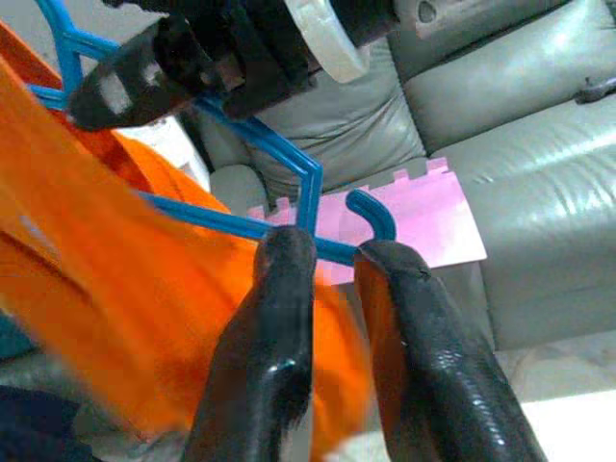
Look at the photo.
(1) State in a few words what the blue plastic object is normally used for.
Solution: Hanging up clothes
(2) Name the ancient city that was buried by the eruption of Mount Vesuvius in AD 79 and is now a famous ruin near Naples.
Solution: Pompeii
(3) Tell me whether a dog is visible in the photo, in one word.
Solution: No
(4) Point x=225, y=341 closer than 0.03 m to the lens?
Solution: No.
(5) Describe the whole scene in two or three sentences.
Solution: Dark gripper fingers are in the foreground near a blue plastic hanger, with bright orange fabric on the left. Behind them is a grey, leather-look sofa with a flat pink piece in front of it. Another dark mechanical part reaches in from the top.
